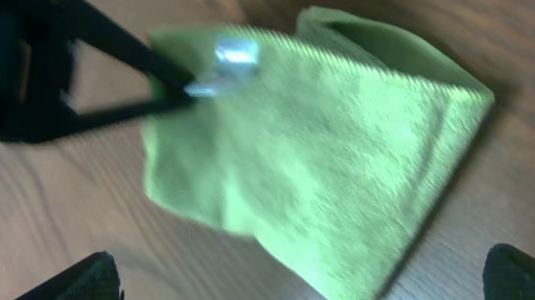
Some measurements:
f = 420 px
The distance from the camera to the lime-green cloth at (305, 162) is 8 inches.
